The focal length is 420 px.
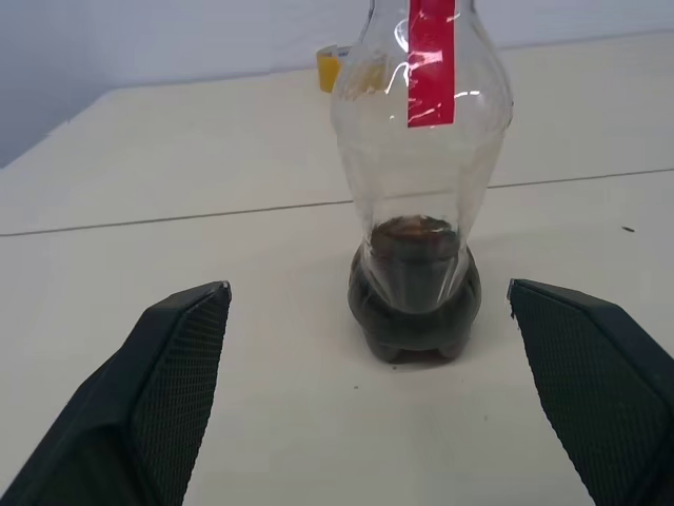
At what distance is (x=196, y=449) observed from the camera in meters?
0.077

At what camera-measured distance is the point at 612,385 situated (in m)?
0.067

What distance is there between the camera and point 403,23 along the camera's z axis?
0.099 meters

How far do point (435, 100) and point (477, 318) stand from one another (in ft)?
0.389

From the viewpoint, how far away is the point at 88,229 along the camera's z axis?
30.1 cm

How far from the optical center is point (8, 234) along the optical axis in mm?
310

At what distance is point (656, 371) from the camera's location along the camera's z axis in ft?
0.200

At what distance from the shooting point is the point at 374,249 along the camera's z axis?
140 millimetres

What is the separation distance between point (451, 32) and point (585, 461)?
0.095m

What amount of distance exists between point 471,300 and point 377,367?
0.050 meters

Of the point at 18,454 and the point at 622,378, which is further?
the point at 18,454

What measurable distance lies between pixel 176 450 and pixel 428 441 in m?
0.105

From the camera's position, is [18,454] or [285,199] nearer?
[18,454]

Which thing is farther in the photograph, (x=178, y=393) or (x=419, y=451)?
(x=419, y=451)

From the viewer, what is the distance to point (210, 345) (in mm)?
86

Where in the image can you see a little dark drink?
(412,281)

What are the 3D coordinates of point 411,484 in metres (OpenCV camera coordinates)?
(0.023, 0.074, 0.135)

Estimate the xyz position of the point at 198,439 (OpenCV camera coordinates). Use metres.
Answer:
(-0.027, 0.035, 0.078)
